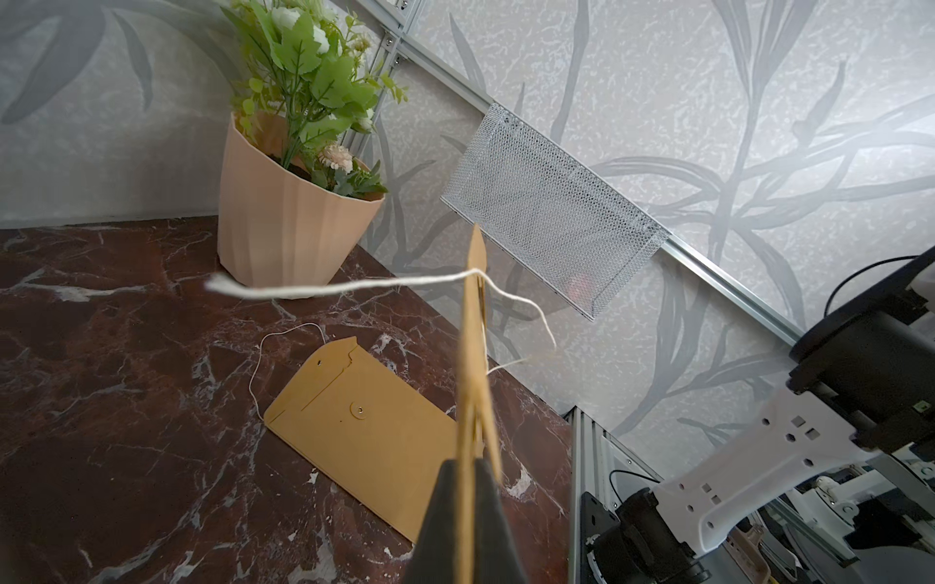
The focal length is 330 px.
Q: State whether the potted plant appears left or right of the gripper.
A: Left
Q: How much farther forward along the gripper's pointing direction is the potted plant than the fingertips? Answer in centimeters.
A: 32 cm
